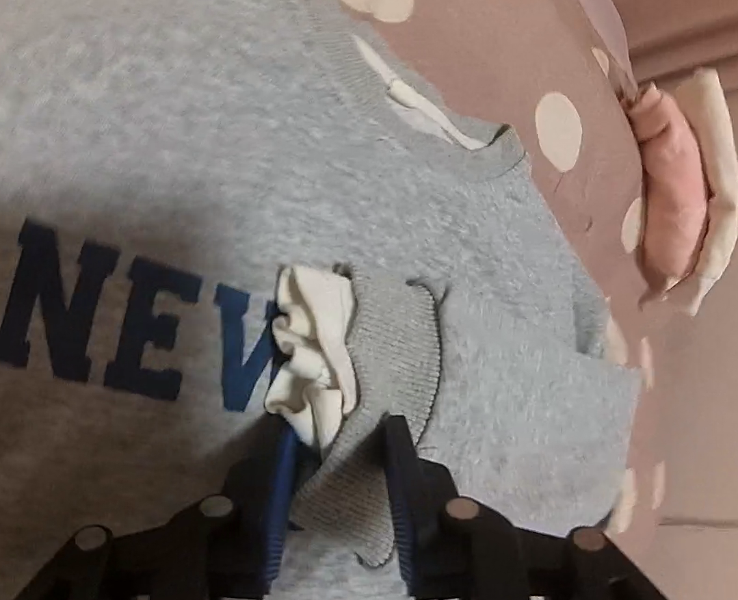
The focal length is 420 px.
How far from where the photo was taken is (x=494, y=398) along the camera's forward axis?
16.3 centimetres

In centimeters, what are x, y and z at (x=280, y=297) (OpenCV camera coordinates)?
(-2.6, -0.1, 12.0)

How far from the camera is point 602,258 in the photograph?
33.3cm

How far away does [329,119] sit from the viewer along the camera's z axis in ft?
0.46

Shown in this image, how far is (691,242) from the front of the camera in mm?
368

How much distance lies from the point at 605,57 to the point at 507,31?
0.23 meters

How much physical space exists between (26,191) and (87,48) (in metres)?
0.05

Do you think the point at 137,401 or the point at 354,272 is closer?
the point at 137,401

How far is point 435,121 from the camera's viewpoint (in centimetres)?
19.2

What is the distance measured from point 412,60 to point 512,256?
117mm

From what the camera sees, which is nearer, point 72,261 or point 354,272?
point 72,261

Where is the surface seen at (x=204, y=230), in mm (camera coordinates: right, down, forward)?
(-44, -19, 106)

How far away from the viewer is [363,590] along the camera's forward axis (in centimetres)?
11.7

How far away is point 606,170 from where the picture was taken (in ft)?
1.11

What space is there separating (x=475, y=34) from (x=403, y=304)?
0.21 metres

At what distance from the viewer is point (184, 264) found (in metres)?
0.10

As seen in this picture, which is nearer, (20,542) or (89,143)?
(20,542)

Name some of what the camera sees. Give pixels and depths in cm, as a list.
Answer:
- grey sweatshirt (104, 136): 8.8 cm
- white inner cuff (311, 355): 11.9 cm
